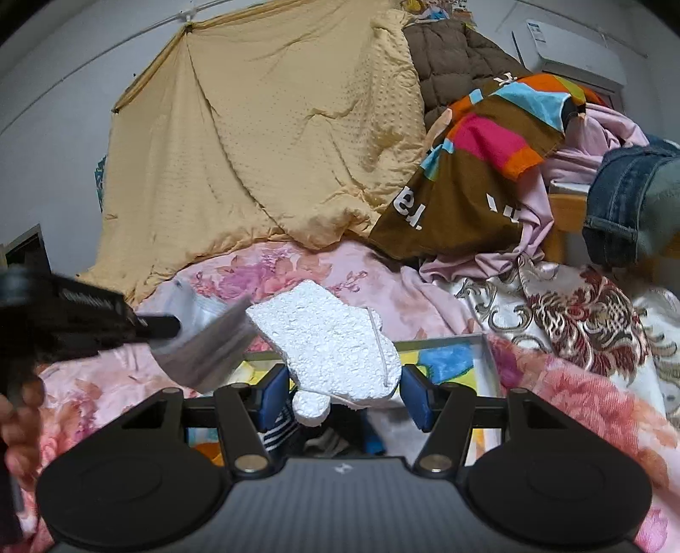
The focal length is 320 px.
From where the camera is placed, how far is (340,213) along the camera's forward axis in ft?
2.159

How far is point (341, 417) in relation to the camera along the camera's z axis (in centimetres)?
20.4

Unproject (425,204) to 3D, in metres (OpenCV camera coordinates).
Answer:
(0.169, -0.189, 0.624)

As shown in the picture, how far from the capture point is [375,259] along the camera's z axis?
2.128ft

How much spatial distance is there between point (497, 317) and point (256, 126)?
0.913m

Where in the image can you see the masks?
[208,345]

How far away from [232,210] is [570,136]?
798 mm

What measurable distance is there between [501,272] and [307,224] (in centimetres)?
41.4

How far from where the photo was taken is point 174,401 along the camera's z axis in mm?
78

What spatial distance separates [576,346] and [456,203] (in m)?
0.322

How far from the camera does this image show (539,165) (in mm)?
411

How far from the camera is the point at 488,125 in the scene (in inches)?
17.45

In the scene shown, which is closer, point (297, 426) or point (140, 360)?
point (297, 426)

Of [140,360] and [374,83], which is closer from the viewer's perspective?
[140,360]

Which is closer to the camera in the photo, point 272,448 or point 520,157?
point 272,448

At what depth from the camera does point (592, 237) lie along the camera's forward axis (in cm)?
26.5

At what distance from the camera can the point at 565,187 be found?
384mm

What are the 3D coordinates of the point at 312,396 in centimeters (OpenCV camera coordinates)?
(-1.3, 4.2, 12.7)
